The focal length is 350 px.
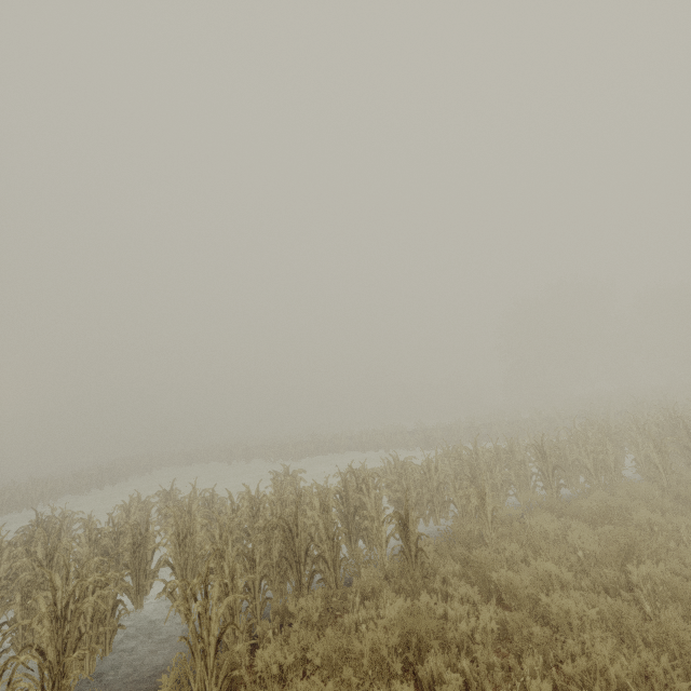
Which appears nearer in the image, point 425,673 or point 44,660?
point 425,673

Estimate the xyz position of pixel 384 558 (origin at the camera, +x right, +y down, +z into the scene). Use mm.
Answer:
(782, 4229, 6852)

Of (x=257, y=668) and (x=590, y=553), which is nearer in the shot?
(x=257, y=668)

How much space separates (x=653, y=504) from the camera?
758cm

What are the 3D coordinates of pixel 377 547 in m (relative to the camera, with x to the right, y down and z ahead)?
(0.65, 4.11, 7.02)

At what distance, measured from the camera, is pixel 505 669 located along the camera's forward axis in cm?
421

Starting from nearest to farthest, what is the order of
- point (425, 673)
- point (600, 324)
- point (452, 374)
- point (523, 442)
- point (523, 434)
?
point (425, 673) → point (523, 442) → point (523, 434) → point (600, 324) → point (452, 374)

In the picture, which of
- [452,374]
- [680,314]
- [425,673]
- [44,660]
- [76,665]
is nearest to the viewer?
[425,673]

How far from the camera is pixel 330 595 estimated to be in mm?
5801

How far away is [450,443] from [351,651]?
22.1 m

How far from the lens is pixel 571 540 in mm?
6496

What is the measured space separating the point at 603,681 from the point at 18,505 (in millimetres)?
31143

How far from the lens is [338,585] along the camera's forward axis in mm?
6305

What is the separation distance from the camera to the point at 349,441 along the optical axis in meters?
30.2

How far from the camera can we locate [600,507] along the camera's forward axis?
7148 mm

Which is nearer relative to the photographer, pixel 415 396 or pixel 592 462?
pixel 592 462

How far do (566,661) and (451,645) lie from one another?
4.36 ft

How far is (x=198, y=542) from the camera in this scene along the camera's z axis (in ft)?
25.2

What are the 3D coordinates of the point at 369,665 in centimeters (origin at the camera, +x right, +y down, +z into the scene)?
(28, 374, 403)
